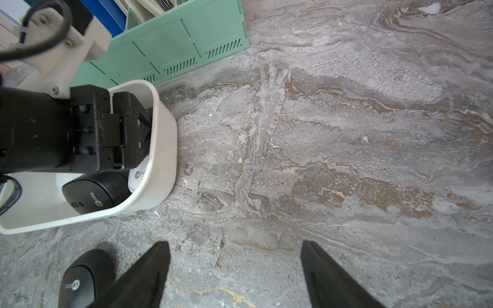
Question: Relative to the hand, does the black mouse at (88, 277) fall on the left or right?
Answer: Left.

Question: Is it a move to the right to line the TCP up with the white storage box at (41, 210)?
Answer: No.

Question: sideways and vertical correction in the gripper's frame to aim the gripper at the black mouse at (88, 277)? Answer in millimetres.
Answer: Left 174mm and down 124mm.

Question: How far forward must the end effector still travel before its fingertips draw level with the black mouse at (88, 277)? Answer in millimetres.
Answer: 54mm.

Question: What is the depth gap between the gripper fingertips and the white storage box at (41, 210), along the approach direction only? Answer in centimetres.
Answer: 12.6cm.

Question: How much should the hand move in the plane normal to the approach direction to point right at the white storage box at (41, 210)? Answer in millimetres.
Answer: Left 288mm and down 97mm.

